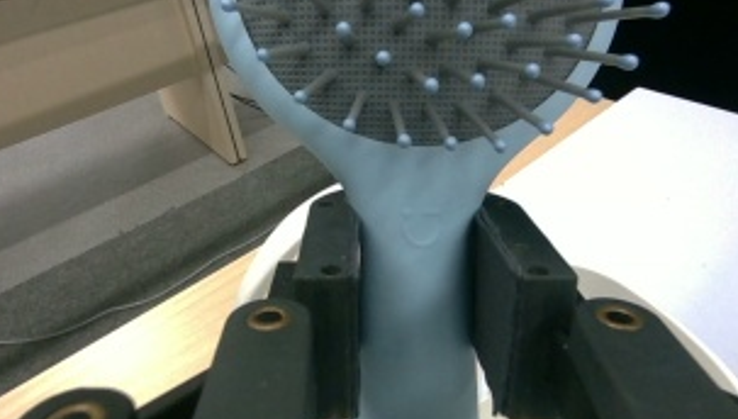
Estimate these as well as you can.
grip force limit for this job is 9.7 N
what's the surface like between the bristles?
it's dark grey with a fine grid-like texture.
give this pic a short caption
gripper holding a blue hairbrush
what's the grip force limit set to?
9.7 N
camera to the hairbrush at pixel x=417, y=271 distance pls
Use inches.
That's 3.7 inches.
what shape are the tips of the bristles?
they're little round balls.
